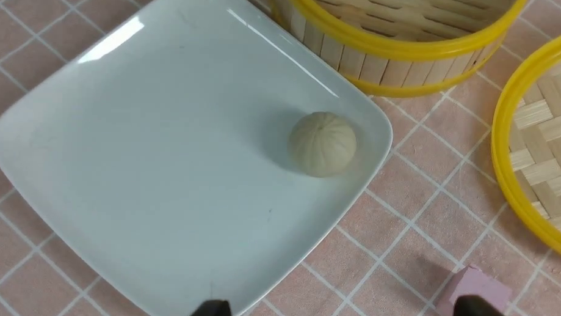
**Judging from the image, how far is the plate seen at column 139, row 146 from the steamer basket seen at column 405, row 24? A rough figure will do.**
Somewhere around 25 cm.

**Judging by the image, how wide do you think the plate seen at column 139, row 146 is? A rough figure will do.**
I'd say 24 cm.

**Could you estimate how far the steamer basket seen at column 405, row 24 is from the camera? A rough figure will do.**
I'd estimate 48 cm.

